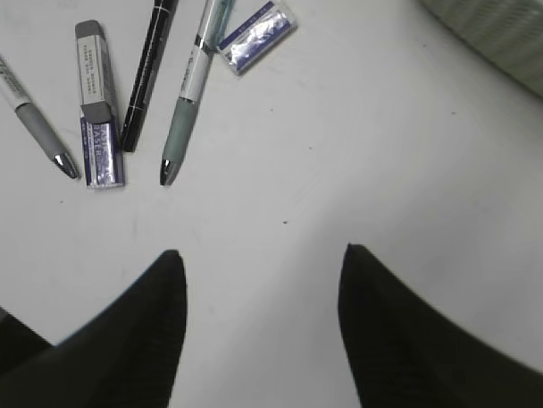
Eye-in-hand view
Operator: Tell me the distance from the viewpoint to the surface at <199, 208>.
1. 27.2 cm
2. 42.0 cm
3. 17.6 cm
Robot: 1.
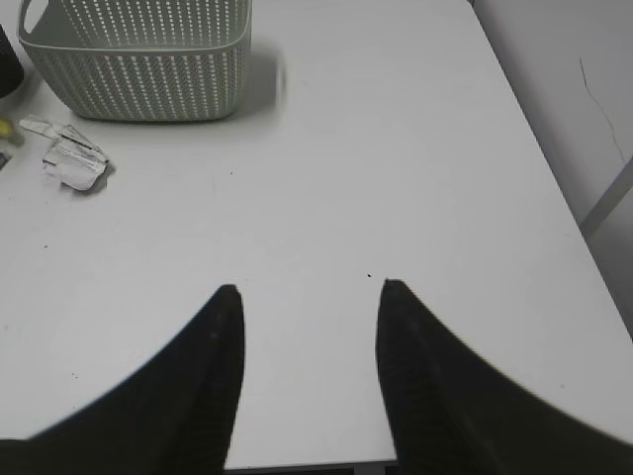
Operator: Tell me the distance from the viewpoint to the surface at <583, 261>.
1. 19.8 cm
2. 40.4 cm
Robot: 2.
